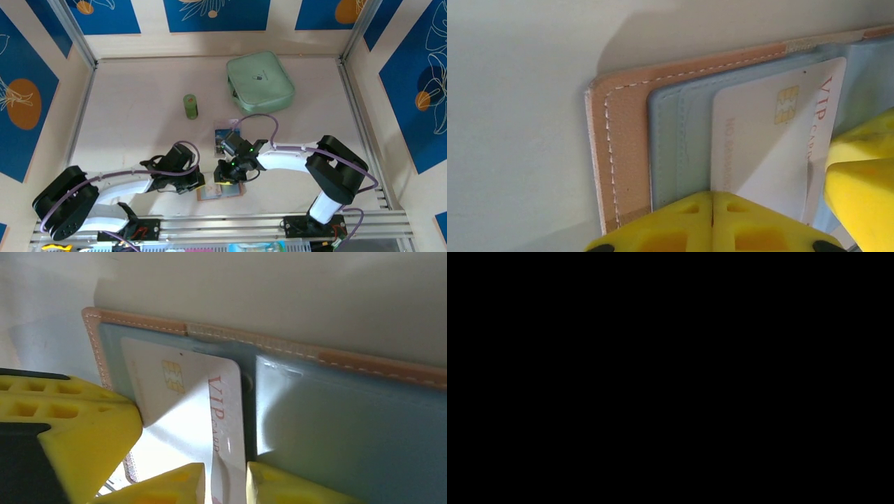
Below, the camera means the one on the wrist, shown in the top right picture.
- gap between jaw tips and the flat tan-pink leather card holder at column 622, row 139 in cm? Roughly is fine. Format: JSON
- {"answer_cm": 4}
